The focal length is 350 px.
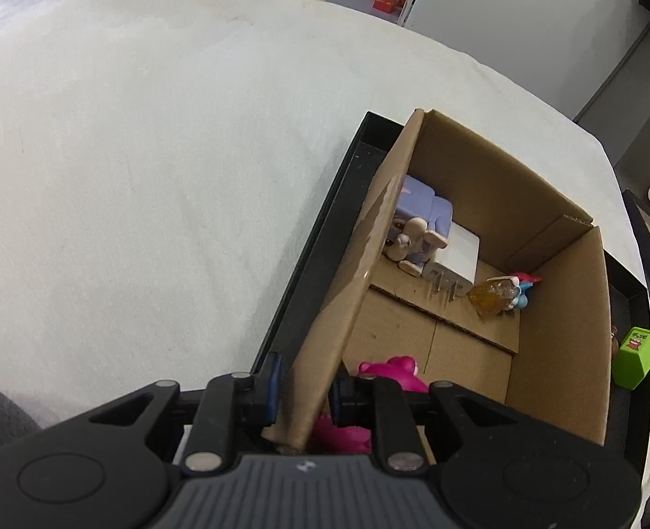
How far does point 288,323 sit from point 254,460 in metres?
0.16

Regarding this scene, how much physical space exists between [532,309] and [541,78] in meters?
1.55

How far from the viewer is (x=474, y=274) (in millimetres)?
234

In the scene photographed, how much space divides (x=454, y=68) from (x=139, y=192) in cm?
50.4

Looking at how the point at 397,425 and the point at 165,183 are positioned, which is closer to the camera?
the point at 397,425

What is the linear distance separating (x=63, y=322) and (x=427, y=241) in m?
0.24

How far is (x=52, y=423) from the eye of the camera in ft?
0.48

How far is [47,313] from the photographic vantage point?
176 mm

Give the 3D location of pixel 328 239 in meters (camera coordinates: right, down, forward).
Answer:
(0.003, -0.018, 0.248)

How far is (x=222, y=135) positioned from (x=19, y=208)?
0.19 metres

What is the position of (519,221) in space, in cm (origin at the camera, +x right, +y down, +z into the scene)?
(14.3, -3.3, 22.6)

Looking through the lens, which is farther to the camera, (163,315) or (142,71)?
(142,71)

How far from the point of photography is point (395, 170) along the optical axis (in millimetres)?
164

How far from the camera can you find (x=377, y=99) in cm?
36.5

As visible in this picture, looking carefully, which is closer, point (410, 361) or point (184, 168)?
point (410, 361)

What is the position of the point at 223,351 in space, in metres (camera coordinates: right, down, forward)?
(-0.061, 0.052, 0.198)

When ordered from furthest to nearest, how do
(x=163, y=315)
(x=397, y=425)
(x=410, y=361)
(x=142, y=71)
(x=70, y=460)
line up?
(x=142, y=71) → (x=163, y=315) → (x=410, y=361) → (x=397, y=425) → (x=70, y=460)

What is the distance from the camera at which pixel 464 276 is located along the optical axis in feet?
0.76

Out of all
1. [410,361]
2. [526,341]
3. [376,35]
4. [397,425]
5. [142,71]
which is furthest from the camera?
[376,35]

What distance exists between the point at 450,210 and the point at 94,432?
0.23 m

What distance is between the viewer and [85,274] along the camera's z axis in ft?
0.64

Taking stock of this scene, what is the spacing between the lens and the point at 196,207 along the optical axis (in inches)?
9.44

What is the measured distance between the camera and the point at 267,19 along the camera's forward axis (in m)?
0.42
